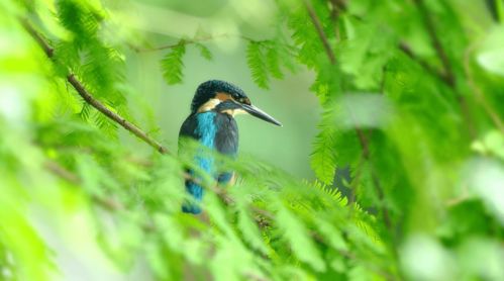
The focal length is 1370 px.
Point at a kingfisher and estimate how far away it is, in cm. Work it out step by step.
Pixel: (215, 130)
Edges: (191, 212), (229, 83)
Span in the image = √((229 − 191)² + (212 − 83)²) = 134 px
Actual span ≈ 12.0 cm
Distance from the camera = focal length × actual span ÷ span in the image = 1370 × 12.0 ÷ 134 = 122.7 cm
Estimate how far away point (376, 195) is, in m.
0.769
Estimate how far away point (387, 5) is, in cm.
74.6
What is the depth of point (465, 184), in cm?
72.3
